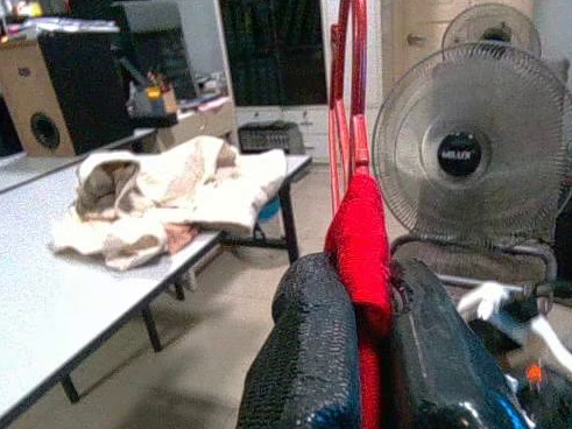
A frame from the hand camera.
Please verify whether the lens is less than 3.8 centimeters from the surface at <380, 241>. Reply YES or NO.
NO

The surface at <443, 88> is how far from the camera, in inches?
~40.0 inches

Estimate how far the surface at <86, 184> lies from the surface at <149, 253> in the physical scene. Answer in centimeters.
~23.2 centimeters

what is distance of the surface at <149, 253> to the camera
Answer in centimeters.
~75.2 centimeters

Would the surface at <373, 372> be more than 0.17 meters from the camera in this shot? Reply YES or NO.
NO

